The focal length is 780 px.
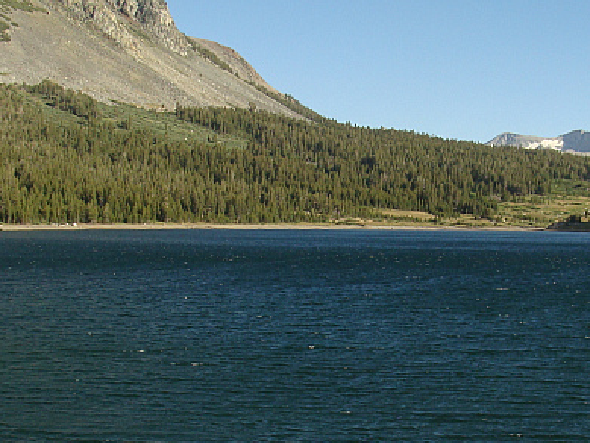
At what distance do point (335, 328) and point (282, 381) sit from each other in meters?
23.6

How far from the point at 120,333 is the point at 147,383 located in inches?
794

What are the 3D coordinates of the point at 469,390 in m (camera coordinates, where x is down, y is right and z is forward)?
(10.26, 10.57, 46.20)

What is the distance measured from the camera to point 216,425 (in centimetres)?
3831

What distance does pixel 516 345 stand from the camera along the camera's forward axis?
205 feet

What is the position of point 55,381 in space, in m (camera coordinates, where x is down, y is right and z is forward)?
(9.86, -14.64, 48.00)

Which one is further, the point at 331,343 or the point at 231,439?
the point at 331,343

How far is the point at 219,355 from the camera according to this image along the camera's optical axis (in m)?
57.0

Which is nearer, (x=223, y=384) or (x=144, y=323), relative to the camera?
(x=223, y=384)

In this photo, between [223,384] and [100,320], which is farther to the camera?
[100,320]

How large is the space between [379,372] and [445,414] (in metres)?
11.3

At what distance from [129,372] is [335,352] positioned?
53.2 feet

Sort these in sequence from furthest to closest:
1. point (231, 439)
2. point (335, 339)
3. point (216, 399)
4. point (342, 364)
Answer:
point (335, 339)
point (342, 364)
point (216, 399)
point (231, 439)

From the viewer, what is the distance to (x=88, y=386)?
1841 inches

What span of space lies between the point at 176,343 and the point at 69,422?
2326cm

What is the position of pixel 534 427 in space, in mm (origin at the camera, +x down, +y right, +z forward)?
(10399, 12124, 38242)

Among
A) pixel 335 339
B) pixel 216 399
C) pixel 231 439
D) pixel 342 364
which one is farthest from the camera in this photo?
pixel 335 339

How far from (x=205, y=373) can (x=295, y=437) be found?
15.3 m

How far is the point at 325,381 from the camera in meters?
48.6

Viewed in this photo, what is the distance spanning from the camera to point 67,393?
4489 cm

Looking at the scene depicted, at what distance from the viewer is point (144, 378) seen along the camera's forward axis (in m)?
48.9

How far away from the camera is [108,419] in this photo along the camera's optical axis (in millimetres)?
39403

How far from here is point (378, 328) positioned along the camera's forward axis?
72.3 metres
